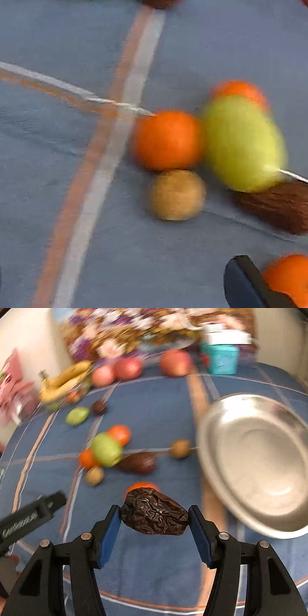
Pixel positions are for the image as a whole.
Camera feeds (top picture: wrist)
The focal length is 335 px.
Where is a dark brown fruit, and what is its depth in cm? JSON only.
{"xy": [289, 210], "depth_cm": 16.4}
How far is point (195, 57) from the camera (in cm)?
22.2
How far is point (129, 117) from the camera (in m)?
0.19
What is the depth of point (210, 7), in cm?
24.7
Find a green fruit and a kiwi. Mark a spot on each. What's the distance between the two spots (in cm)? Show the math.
Green fruit: pixel (243, 143), depth ≈ 15.0 cm
Kiwi: pixel (177, 193), depth ≈ 16.1 cm
Difference across the image ≈ 3.9 cm
Depth difference = 16.1 - 15.0 = 1.1 cm
Distance = √(difference across the image² + depth difference²) = √(3.9² + 1.1²) = 4.1 cm
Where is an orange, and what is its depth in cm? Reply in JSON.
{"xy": [299, 282], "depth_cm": 14.0}
